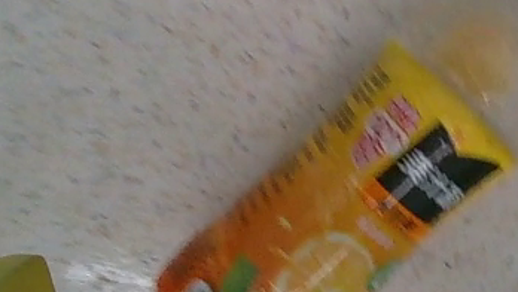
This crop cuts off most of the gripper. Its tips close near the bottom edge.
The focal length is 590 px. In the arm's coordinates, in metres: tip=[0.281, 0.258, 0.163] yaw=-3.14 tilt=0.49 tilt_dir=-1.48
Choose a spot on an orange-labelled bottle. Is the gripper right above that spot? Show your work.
Orange-labelled bottle: at (368, 234)
Where the gripper would land: (354, 188)
Offset right in the image ≈ 0.005 m
Offset up in the image ≈ -0.015 m
Image right, in the arm's axes = (cos(yaw), sin(yaw)) = (cos(-3.14), sin(-3.14)) = (-1.000, -0.002)
Image up, in the arm's axes = (-sin(yaw), cos(yaw)) = (0.002, -1.000)
Move = offset right × image right + offset up × image up = 0.005 × (-1.000, -0.002) + (-0.015) × (0.002, -1.000) = (-0.005, 0.015) m
Target = tip + move = (0.281, 0.258) + (-0.005, 0.015) = (0.276, 0.273) m
Distance to move = √((-0.005)² + 0.015²) = 0.016 m
Lined up (within 0.02 m)? 0.016 < 0.02, so yes
